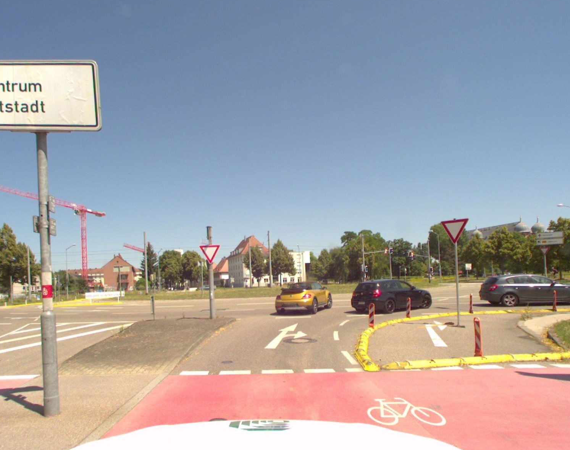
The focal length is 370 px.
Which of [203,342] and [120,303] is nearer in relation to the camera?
[203,342]

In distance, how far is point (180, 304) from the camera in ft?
83.2

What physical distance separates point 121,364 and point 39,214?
345 centimetres

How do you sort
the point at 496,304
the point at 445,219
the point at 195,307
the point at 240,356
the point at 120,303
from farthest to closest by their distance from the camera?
the point at 120,303, the point at 195,307, the point at 496,304, the point at 445,219, the point at 240,356

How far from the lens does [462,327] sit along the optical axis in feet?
35.4

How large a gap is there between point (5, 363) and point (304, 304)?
10734mm

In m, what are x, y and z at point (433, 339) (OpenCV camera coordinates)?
(3.48, 2.71, 8.81)

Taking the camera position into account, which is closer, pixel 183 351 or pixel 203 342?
pixel 183 351

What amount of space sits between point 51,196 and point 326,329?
334 inches

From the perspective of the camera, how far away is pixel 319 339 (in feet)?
30.0

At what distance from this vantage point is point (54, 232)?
421 centimetres

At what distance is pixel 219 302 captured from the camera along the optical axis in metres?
25.9

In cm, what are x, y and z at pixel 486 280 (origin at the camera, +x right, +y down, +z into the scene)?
(925, 264, 1791)

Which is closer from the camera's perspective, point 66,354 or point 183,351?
point 183,351

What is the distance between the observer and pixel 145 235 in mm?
49058

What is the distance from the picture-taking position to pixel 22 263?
64708 millimetres

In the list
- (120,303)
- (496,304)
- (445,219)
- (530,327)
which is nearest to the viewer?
(530,327)

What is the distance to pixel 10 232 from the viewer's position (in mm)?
67971

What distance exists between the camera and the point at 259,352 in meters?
7.52

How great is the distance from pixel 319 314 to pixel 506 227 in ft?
208

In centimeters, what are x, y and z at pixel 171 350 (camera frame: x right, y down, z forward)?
(-240, 261, 734)

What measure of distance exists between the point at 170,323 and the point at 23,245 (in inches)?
2908

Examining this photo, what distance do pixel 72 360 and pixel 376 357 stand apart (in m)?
6.04
